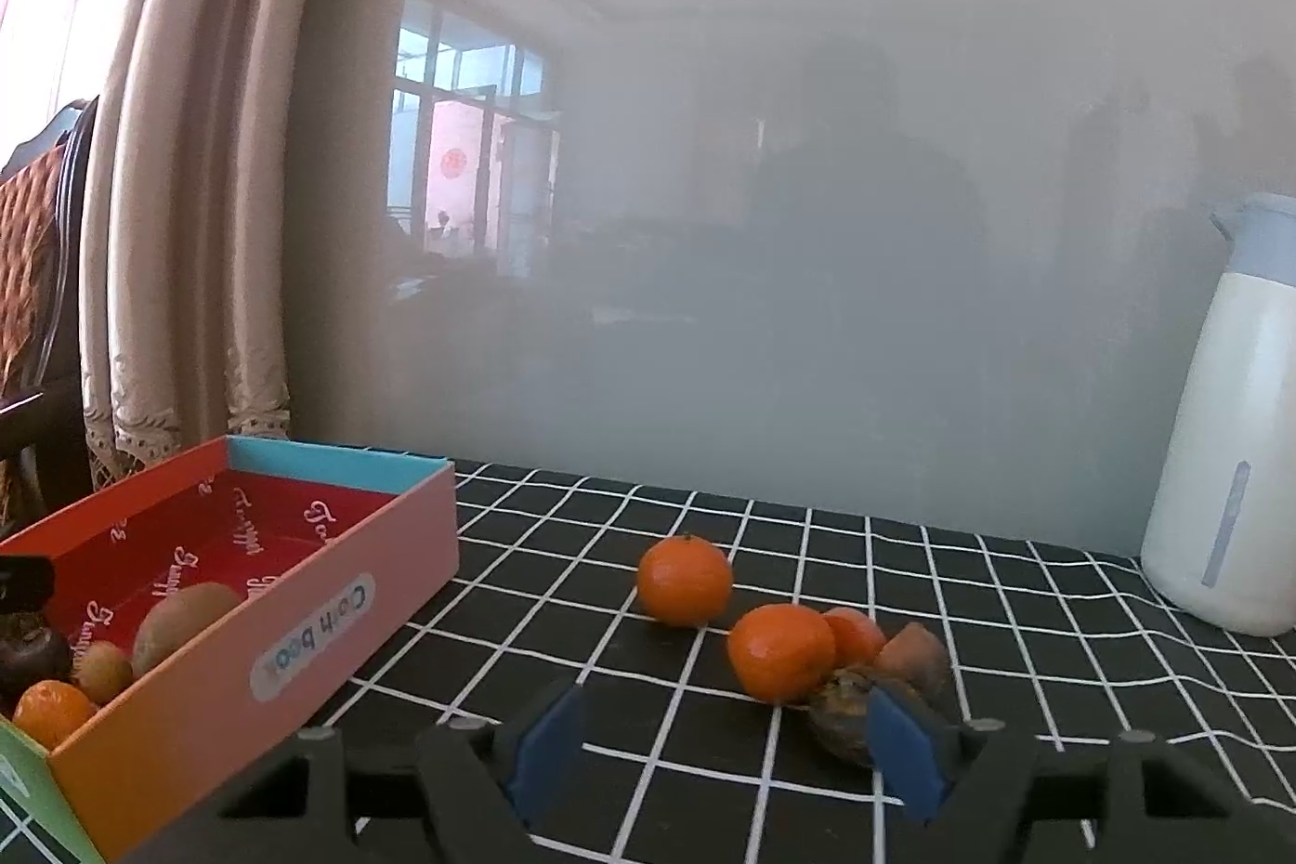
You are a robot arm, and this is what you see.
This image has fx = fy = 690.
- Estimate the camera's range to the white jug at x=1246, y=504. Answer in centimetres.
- About 31.1 centimetres.
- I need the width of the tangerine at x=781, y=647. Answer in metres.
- About 0.039 metres.
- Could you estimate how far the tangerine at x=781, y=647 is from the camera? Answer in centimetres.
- About 24.2 centimetres.
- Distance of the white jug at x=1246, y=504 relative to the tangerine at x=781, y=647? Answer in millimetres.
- About 286 millimetres.
